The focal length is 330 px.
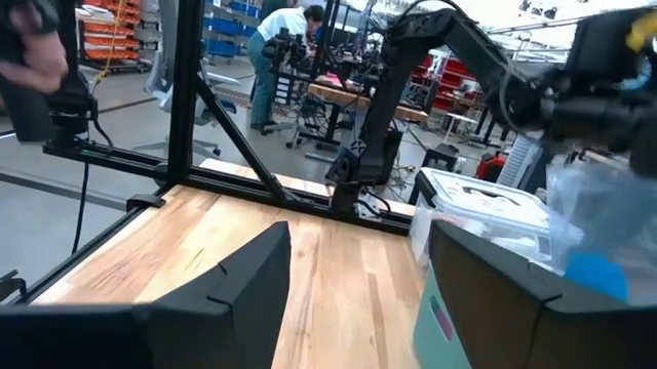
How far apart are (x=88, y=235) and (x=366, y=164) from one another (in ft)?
5.115

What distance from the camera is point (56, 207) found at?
173.4 cm

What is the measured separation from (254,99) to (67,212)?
79.34 inches

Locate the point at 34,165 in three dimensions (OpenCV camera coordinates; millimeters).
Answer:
(-1830, -105, 2070)

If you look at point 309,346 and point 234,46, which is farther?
point 234,46

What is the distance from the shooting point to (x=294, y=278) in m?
0.522

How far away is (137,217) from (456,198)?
548 mm

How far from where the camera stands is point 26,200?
1731 millimetres

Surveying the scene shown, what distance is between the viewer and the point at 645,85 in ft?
1.035

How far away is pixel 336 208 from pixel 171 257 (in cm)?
35.0

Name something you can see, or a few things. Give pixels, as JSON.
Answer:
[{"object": "bandage", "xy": [596, 276]}]

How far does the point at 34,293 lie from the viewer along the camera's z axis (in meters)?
0.387

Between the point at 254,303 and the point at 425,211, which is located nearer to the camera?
the point at 254,303

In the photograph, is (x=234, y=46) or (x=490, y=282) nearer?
(x=490, y=282)

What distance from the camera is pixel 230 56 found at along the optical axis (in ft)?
13.428

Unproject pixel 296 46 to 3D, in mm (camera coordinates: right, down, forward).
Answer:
(-246, -1106, 2705)

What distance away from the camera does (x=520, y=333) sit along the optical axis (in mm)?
63

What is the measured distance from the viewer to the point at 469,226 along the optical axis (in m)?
0.562
